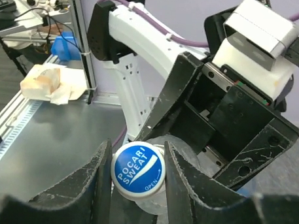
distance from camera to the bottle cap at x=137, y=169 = 11.8 cm
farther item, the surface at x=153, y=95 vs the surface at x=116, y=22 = The surface at x=153, y=95
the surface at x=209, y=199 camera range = 7.6 cm
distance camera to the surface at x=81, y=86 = 94.2 cm
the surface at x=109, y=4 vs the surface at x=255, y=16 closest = The surface at x=255, y=16
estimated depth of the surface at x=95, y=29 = 46.6 cm
